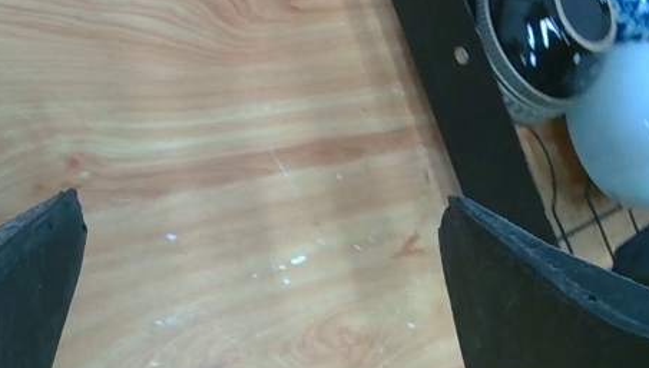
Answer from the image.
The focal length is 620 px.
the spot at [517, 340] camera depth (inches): 4.4
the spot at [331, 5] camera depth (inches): 14.8
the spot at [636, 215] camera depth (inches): 18.8
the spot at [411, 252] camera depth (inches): 14.6
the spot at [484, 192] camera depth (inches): 14.1
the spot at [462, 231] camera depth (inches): 5.4
